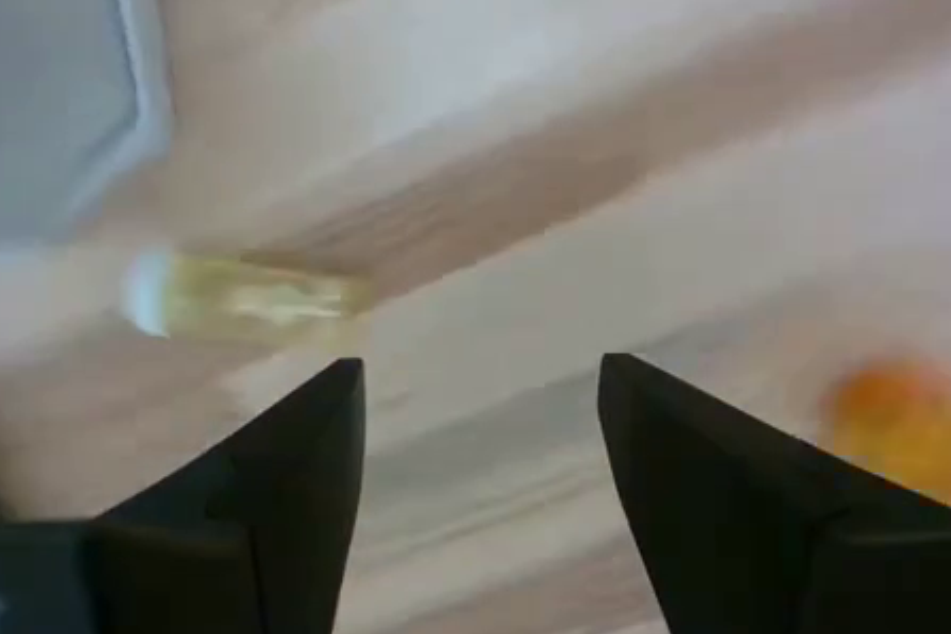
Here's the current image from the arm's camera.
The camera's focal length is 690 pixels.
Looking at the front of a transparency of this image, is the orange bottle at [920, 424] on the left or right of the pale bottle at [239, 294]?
Right.
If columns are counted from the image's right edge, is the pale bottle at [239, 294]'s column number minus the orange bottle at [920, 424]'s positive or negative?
Positive.
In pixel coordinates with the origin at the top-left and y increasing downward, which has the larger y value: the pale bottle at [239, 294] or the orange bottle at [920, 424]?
The orange bottle.
